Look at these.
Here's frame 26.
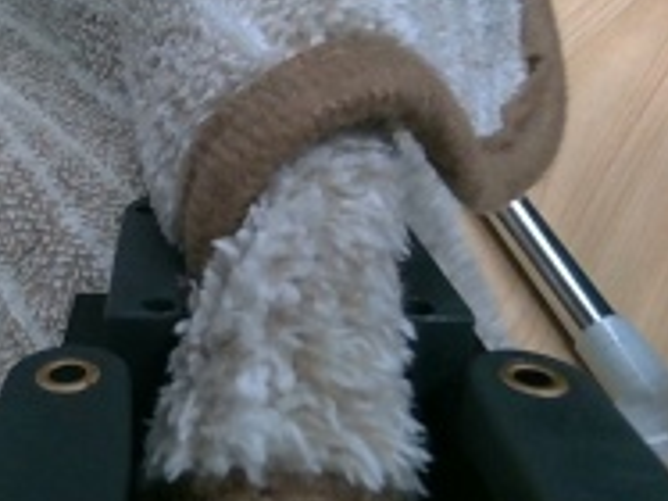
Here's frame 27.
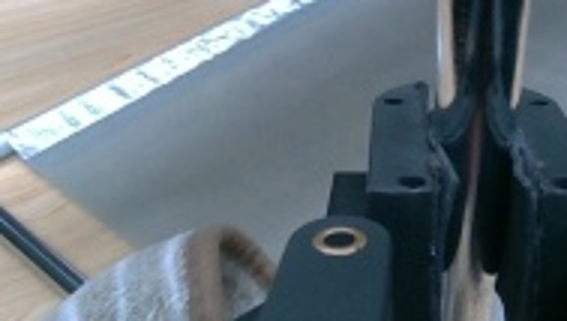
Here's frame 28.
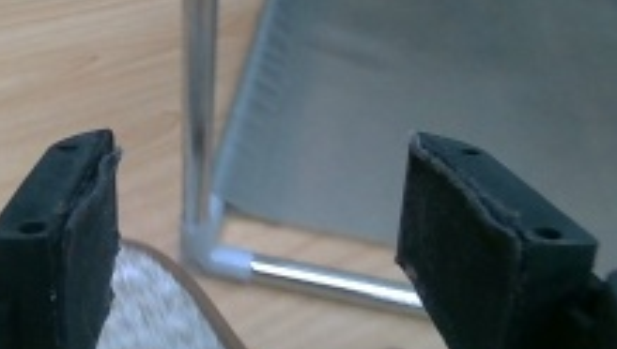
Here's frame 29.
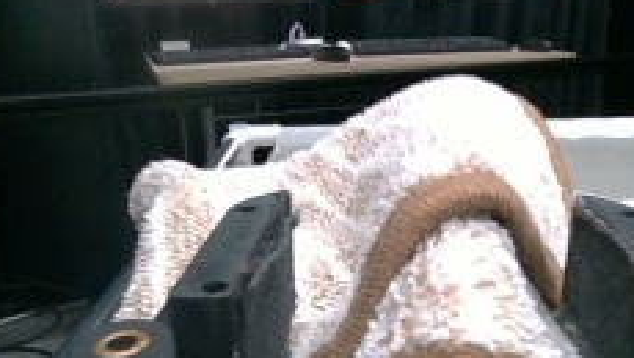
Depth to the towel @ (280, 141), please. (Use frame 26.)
3.2 inches

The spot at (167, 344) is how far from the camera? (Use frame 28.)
7.7 inches

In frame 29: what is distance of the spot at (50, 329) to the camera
66.4 inches

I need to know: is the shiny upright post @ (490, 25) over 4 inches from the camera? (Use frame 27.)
no

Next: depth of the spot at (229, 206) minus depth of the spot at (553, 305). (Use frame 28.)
7.3 inches

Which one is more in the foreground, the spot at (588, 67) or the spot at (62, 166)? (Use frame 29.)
the spot at (588, 67)

